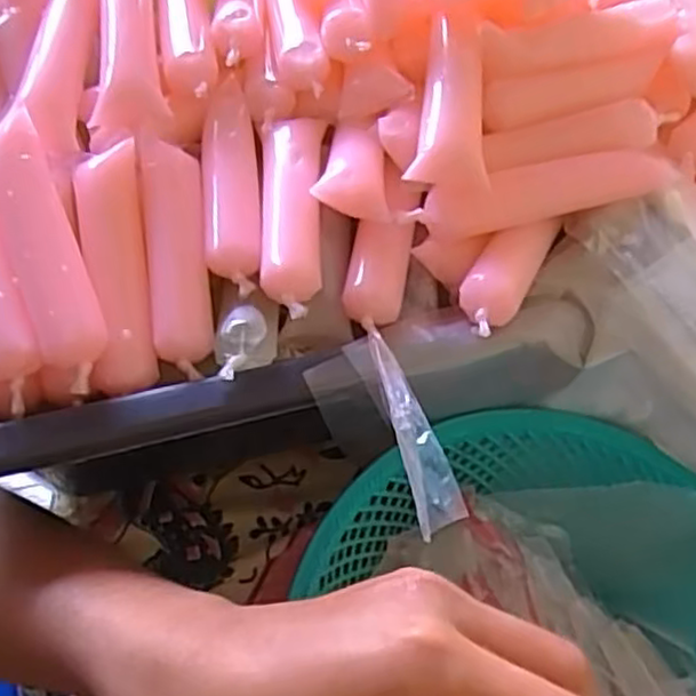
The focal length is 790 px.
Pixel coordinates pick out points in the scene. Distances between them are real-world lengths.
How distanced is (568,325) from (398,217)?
0.287ft

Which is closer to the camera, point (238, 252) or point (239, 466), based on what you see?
point (238, 252)

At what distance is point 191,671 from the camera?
246mm

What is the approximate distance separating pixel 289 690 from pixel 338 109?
0.26 meters

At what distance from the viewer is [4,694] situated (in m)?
0.47

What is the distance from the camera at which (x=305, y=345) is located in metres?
0.34

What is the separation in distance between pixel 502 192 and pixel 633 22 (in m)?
0.12

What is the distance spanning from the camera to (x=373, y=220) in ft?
1.14

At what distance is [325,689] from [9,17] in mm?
363

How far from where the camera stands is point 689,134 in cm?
40.0

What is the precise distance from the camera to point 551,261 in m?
0.36

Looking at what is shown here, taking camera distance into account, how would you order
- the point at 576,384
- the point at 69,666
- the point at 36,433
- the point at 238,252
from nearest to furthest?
1. the point at 69,666
2. the point at 36,433
3. the point at 238,252
4. the point at 576,384

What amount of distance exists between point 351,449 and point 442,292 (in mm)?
83

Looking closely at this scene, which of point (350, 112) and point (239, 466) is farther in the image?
point (239, 466)

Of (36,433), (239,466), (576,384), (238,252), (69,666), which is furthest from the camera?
(239,466)

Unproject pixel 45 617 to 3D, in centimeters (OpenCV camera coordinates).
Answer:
(-10.8, 9.6, 28.2)

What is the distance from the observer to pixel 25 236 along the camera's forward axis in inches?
12.27

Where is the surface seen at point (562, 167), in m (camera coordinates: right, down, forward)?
(0.098, -0.082, 0.357)

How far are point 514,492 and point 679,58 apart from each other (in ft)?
0.74

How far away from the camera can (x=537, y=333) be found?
34.1 centimetres

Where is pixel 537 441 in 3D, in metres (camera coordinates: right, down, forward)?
(0.088, 0.043, 0.373)

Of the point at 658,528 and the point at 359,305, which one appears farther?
the point at 658,528

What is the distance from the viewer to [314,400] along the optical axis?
12.89 inches
